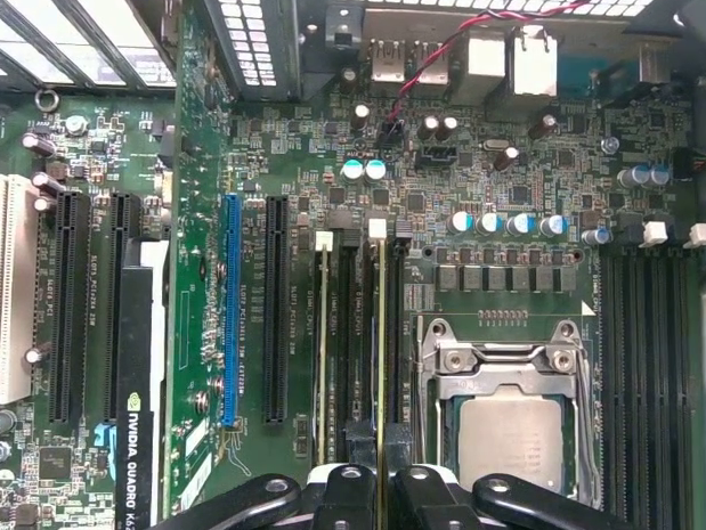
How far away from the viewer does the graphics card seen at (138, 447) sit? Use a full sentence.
The graphics card seen at (138, 447) is at a depth of 4.4 inches.
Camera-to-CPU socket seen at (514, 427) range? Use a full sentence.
The CPU socket seen at (514, 427) has a depth from the camera of 7.2 inches.
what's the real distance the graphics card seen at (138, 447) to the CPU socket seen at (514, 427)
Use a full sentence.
The 3D distance between the graphics card seen at (138, 447) and the CPU socket seen at (514, 427) comes to 5.6 inches.
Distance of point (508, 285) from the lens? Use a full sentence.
Point (508, 285) sits 7.5 inches from the camera.
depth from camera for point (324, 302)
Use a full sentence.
Point (324, 302) sits 6.9 inches from the camera.
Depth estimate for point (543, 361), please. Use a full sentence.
From where the picture was taken, point (543, 361) is about 7.5 inches away.
